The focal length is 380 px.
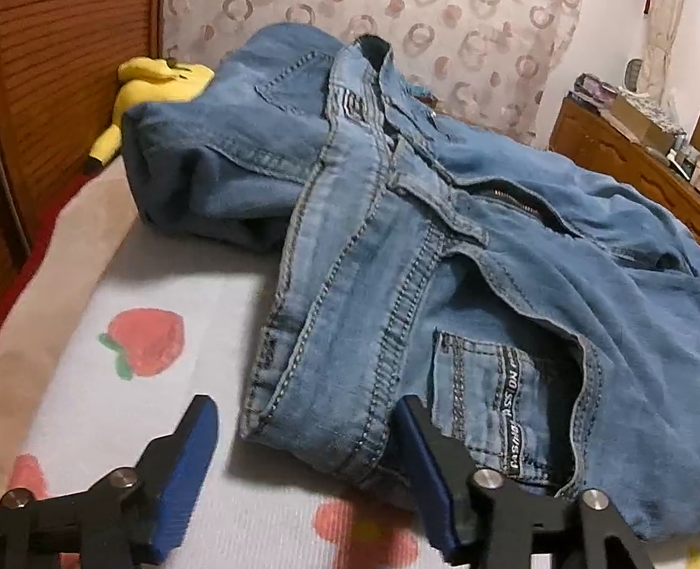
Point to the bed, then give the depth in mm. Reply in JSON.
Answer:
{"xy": [190, 327], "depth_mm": 142}

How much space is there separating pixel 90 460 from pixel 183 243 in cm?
11.1

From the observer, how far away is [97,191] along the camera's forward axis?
54.1 cm

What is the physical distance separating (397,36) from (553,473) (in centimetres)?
207.9

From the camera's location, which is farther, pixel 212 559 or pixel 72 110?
pixel 72 110

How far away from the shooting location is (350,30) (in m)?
1.66

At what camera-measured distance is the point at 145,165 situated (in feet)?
0.45

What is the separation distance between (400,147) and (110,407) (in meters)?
0.19

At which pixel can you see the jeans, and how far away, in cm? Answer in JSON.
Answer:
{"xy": [471, 277], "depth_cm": 17.7}

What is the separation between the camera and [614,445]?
4.83 inches

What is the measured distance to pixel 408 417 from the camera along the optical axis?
10.3 cm

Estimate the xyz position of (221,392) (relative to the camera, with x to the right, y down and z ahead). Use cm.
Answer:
(-4.5, 3.7, 12.6)

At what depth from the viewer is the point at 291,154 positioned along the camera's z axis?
0.17 meters

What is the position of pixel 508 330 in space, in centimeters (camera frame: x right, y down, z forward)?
(7.2, 2.0, 16.3)

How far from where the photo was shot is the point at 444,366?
0.469 feet

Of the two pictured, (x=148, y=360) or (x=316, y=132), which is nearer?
(x=148, y=360)

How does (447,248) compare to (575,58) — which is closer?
(447,248)

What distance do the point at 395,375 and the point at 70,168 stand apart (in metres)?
0.81

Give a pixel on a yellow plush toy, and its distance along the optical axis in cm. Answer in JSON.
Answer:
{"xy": [153, 83], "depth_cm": 70.2}

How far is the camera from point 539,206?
0.825 feet
